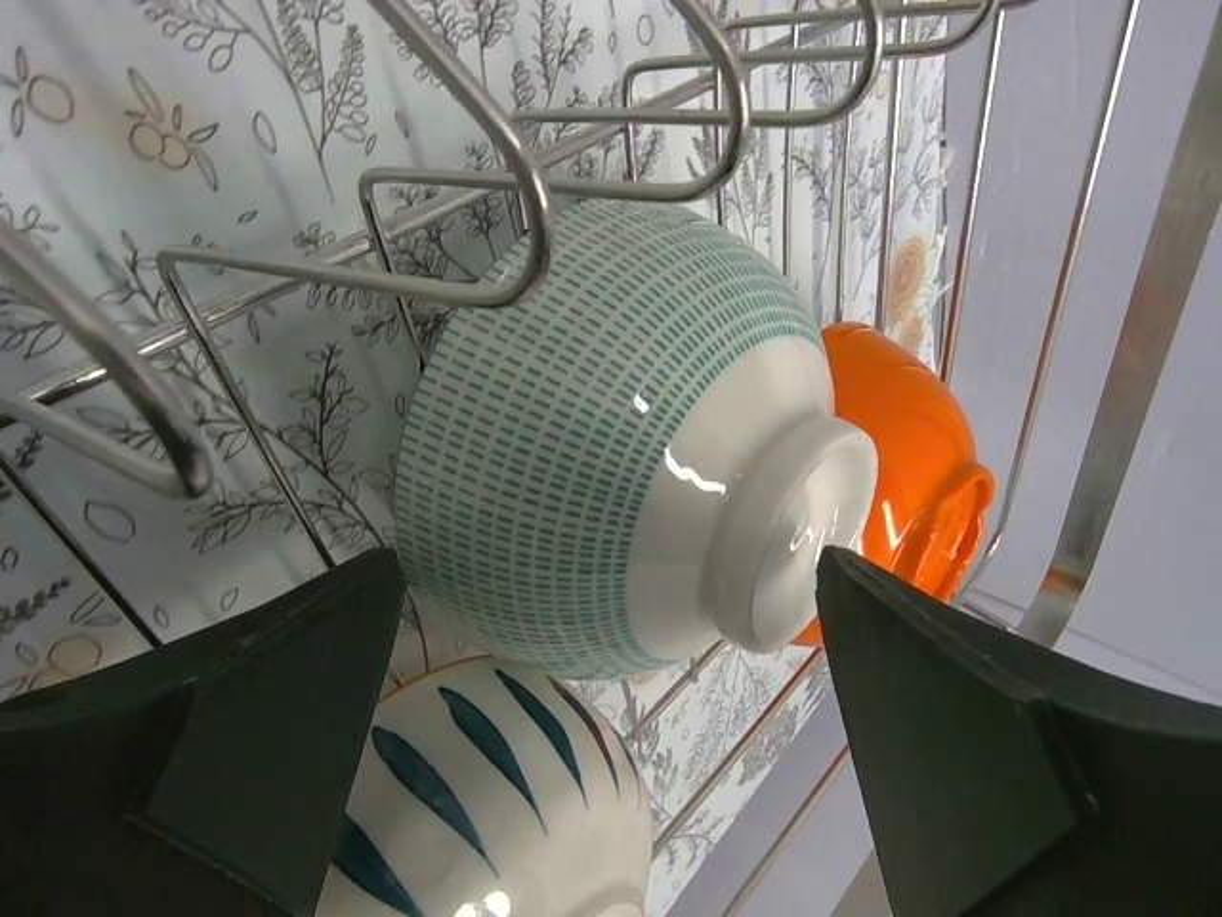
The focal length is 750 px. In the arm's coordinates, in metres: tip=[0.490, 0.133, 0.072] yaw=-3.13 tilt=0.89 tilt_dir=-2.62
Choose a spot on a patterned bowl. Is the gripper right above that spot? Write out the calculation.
Patterned bowl: pixel (631, 476)
Spot straight below the gripper: (604, 563)
Offset right in the image ≈ -0.007 m (measured parallel to the ground, though from here the point appears right of the landing spot)
Offset up in the image ≈ 0.026 m
Image right, in the arm's axes = (cos(yaw), sin(yaw)) = (cos(-3.13), sin(-3.13)) = (-1.000, -0.012)
Image up, in the arm's axes = (-sin(yaw), cos(yaw)) = (0.012, -1.000)
Move = offset right * image right + offset up * image up = -0.007 * (-1.000, -0.012) + 0.026 * (0.012, -1.000) = (0.007, -0.026) m
Target = tip + move = (0.490, 0.133) + (0.007, -0.026) = (0.497, 0.107) m
Length of the move = sqrt(0.007^2 + (-0.026)^2) = 0.027 m
Lined up (within 0.02 m)? 0.027 >= 0.02, so no
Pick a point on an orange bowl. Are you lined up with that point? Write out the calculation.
Orange bowl: pixel (936, 491)
Spot straight below the gripper: (604, 563)
Offset right in the image ≈ 0.116 m
Offset up in the image ≈ -0.022 m (measured parallel to the ground, though from here the point appears above the landing spot)
Image right, in the arm's axes = (cos(yaw), sin(yaw)) = (cos(-3.13), sin(-3.13)) = (-1.000, -0.012)
Image up, in the arm's axes = (-sin(yaw), cos(yaw)) = (0.012, -1.000)
Move = offset right * image right + offset up * image up = 0.116 * (-1.000, -0.012) + (-0.022) * (0.012, -1.000) = (-0.116, 0.021) m
Target = tip + move = (0.490, 0.133) + (-0.116, 0.021) = (0.374, 0.154) m
Length of the move = sqrt((-0.116)^2 + 0.021^2) = 0.118 m
Lined up (within 0.02 m)? 0.118 >= 0.02, so no
